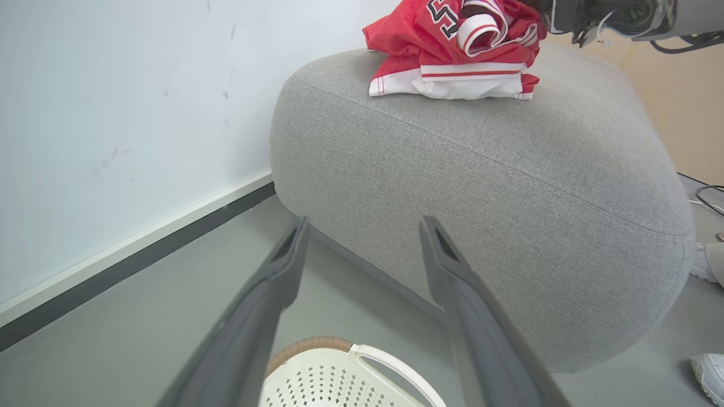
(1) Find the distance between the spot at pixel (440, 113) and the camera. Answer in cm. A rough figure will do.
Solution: 31
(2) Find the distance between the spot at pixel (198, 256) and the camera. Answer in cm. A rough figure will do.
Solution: 50
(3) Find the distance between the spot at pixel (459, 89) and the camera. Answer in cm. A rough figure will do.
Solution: 30
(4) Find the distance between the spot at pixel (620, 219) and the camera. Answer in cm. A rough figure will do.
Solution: 24
